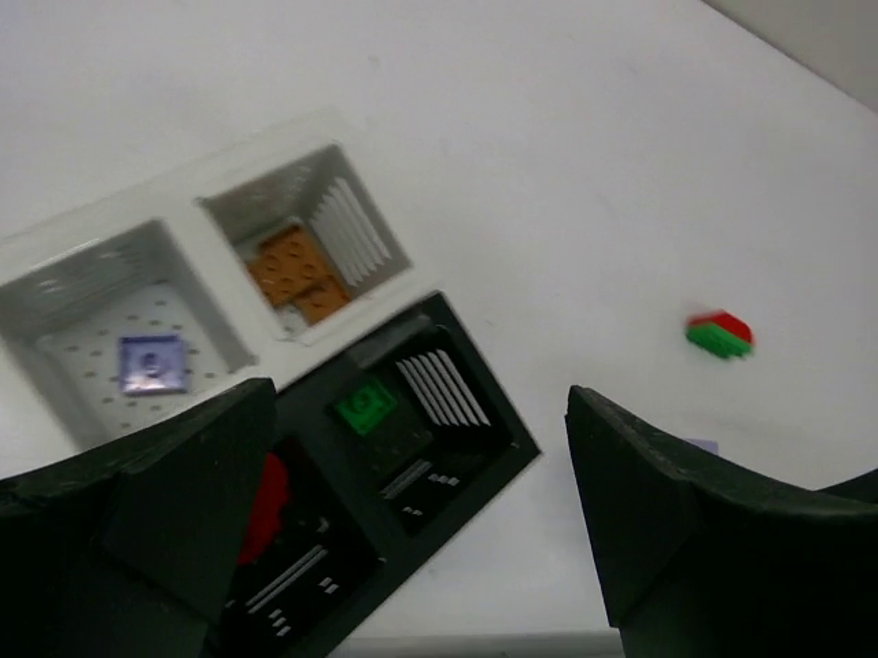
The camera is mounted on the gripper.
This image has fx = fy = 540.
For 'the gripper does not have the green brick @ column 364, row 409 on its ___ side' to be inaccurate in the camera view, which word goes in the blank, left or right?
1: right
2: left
2

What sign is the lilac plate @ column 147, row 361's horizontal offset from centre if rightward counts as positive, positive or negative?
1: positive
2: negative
2

